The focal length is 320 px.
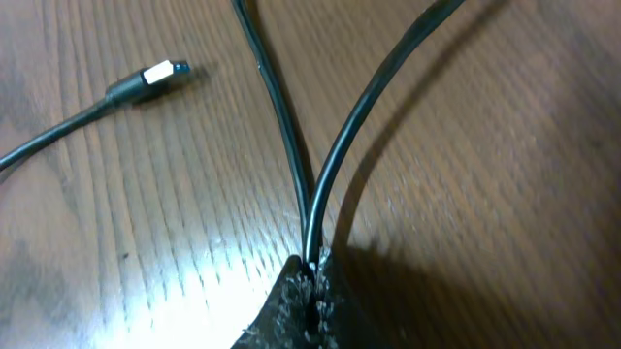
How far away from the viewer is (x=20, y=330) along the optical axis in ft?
0.40

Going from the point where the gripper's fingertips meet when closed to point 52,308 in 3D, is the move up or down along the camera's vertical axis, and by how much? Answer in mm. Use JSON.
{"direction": "down", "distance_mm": 18}

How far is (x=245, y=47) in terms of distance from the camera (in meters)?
0.12

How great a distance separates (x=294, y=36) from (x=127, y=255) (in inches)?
4.06

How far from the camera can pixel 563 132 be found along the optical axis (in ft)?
0.29

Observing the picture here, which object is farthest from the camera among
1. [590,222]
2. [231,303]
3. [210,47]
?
[210,47]

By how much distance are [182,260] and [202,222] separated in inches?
0.59

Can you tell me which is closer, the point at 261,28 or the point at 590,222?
the point at 590,222

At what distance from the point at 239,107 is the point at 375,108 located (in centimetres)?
5.0

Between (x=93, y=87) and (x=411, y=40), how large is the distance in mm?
134

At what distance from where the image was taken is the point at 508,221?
0.287 ft

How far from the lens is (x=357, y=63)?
108 mm

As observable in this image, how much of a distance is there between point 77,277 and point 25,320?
0.03m

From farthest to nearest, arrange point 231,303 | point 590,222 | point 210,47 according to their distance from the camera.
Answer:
point 210,47 > point 231,303 > point 590,222

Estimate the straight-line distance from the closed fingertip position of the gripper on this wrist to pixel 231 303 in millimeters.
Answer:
28

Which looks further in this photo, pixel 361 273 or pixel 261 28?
pixel 261 28

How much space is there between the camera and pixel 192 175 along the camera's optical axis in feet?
0.38

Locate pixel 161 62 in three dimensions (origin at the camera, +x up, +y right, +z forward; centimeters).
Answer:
(4.6, -6.1, 13.1)

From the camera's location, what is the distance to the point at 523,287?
8.4cm

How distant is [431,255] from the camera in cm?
9.1

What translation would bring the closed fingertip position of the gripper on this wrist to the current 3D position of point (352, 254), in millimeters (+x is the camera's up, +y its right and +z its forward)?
(10, 14, 2)

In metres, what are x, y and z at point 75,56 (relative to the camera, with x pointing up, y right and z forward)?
(0.055, -0.109, 0.146)

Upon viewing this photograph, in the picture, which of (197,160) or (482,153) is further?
(197,160)

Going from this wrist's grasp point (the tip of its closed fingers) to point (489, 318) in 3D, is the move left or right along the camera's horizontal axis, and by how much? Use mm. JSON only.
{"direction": "right", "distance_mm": 49}

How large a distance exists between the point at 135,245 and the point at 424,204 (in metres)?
0.10

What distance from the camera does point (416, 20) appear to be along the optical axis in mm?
103

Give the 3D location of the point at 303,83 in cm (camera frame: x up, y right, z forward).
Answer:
(3.2, -0.2, 11.2)
